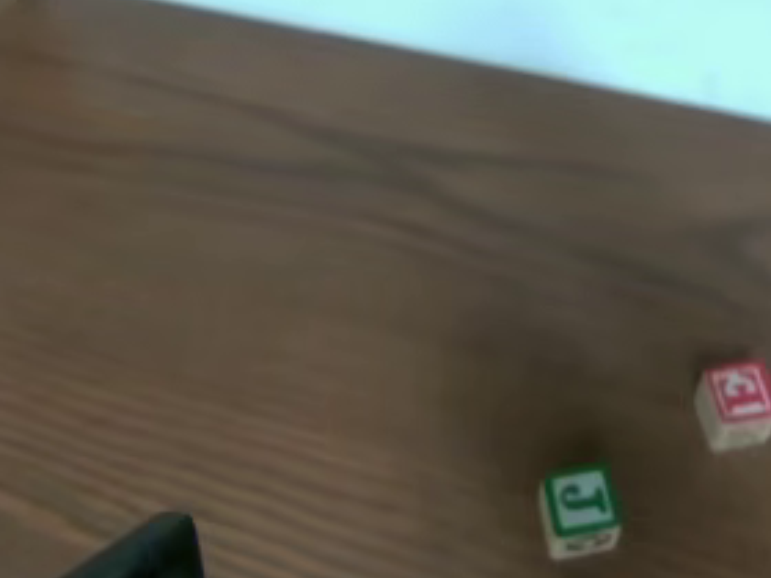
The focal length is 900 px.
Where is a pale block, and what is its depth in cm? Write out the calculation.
Location: (736, 394)
Endpoints: (728, 368), (747, 445)
Size in pixels = √((747 − 728)² + (445 − 368)²) = 79 px
Real size ≈ 3.8 cm
Distance from the camera = focal length × real size / size in pixels = 900 × 3.8 / 79 = 43.3 cm
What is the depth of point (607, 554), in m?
0.408
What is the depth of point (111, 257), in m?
0.504
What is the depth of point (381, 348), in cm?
47.1
